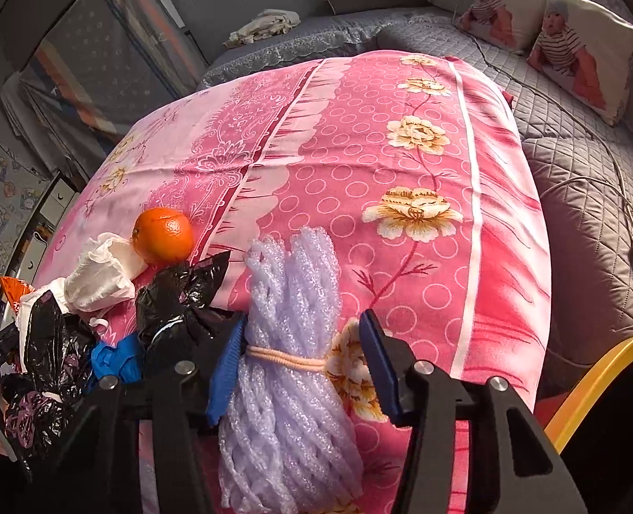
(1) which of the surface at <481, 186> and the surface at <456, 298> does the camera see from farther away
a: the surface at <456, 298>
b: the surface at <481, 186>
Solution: b: the surface at <481, 186>
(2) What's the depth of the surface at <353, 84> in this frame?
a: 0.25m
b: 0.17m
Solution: a: 0.25m
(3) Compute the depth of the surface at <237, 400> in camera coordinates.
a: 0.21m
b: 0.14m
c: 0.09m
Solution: c: 0.09m
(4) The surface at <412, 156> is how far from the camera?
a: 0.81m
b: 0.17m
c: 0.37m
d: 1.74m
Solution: b: 0.17m
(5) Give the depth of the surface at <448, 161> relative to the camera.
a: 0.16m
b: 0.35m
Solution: a: 0.16m
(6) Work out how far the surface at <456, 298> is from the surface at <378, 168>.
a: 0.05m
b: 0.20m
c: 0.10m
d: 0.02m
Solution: c: 0.10m
